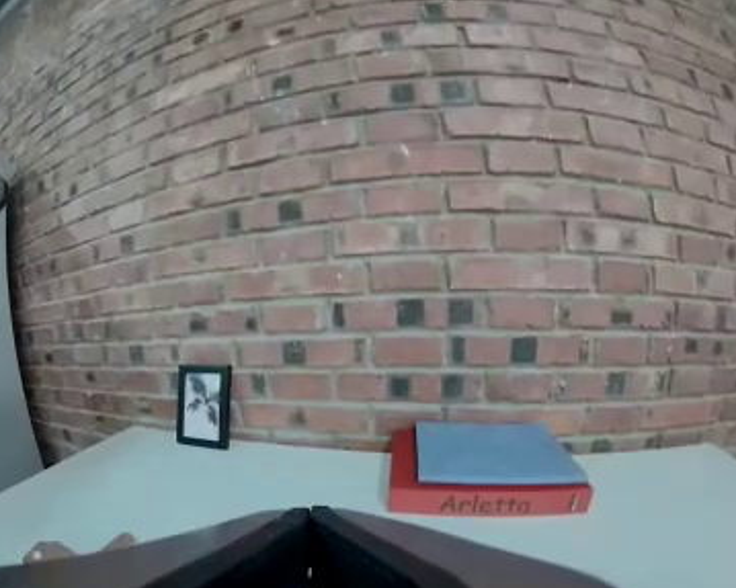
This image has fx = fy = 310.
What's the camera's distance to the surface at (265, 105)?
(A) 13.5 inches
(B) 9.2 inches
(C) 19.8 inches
(C) 19.8 inches
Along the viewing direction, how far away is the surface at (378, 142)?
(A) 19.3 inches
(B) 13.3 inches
(A) 19.3 inches
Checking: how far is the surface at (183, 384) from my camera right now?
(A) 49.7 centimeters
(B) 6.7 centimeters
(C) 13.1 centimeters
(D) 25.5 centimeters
(A) 49.7 centimeters
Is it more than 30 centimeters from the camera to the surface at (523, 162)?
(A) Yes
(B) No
(A) Yes
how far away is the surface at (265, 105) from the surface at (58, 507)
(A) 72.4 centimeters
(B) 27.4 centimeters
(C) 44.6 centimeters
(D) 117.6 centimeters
(A) 72.4 centimeters
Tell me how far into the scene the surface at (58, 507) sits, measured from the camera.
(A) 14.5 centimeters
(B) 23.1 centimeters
(B) 23.1 centimeters
